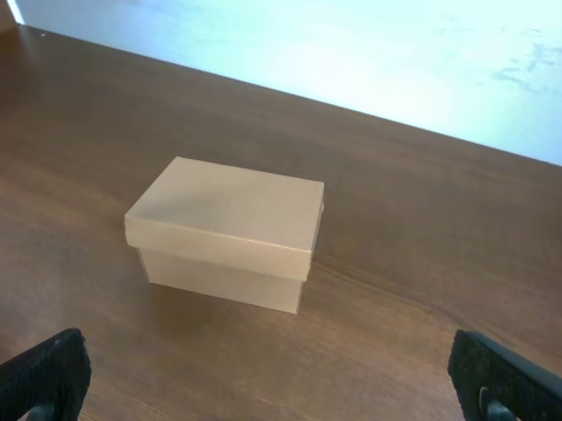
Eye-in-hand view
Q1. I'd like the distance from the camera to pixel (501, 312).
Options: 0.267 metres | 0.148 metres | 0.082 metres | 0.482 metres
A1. 0.482 metres

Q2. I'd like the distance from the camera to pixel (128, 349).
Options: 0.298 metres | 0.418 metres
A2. 0.418 metres

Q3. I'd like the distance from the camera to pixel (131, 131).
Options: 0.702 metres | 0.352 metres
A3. 0.702 metres

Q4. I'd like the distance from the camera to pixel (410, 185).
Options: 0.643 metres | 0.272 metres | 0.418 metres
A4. 0.643 metres

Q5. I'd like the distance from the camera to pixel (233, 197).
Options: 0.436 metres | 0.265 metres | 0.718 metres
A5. 0.436 metres

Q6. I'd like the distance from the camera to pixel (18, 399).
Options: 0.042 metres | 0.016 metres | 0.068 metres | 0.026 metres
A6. 0.068 metres

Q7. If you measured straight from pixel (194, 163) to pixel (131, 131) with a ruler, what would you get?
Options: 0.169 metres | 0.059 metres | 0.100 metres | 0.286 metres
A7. 0.286 metres

